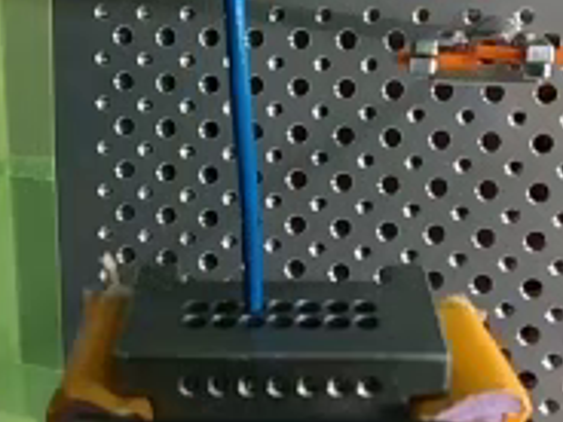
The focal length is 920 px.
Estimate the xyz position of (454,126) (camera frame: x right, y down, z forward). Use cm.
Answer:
(7.1, -3.4, 37.7)

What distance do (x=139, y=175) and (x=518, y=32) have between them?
0.175m

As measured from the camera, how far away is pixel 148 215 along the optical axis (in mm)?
418

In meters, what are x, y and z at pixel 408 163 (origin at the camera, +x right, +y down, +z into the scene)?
(0.053, -0.020, 0.387)

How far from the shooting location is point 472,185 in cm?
38.0

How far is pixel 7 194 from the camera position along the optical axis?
17.03 inches

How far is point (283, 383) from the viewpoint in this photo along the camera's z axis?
10.9 centimetres

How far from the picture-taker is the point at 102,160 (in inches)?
16.45

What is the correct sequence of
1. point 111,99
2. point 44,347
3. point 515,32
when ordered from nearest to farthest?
1. point 515,32
2. point 111,99
3. point 44,347

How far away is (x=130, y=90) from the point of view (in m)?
0.408

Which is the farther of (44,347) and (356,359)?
(44,347)

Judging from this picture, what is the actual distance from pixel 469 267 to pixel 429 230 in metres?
0.022

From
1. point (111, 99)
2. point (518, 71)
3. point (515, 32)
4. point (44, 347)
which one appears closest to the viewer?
point (518, 71)

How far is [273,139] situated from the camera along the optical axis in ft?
1.301

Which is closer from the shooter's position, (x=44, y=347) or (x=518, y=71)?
(x=518, y=71)

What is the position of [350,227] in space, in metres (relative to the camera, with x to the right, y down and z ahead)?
(0.030, 0.007, 0.400)

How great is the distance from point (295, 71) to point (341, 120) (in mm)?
28

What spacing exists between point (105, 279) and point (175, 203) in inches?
2.01

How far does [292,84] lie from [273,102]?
0.011m

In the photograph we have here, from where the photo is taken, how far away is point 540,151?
1.231ft

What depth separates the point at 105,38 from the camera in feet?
1.330

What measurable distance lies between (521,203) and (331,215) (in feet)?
0.259
